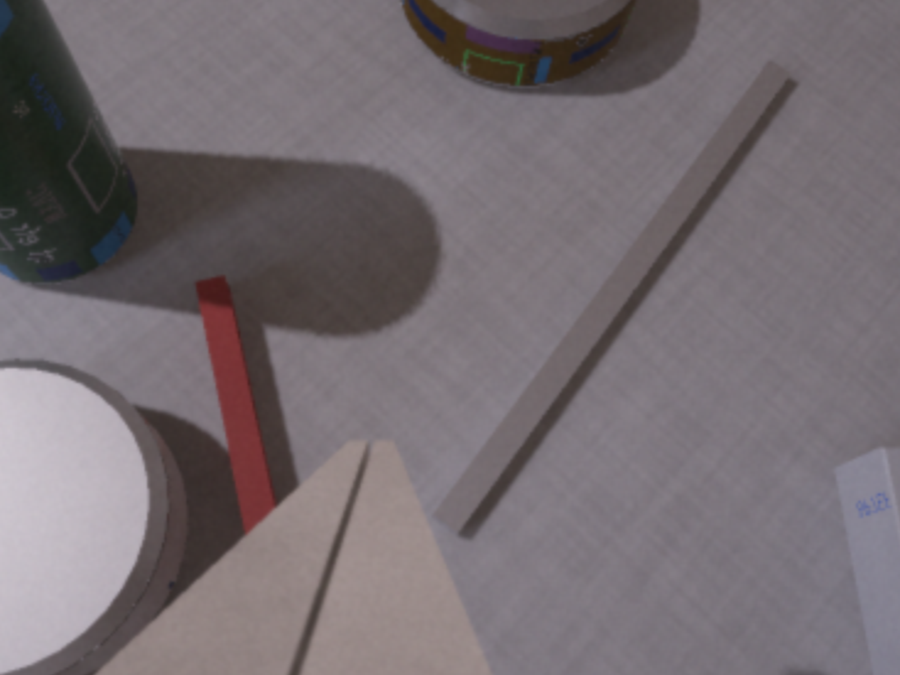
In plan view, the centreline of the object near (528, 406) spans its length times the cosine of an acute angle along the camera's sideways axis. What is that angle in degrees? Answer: 54
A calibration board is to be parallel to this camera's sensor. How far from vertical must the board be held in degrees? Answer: 70
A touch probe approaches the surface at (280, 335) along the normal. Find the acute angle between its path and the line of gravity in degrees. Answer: 0
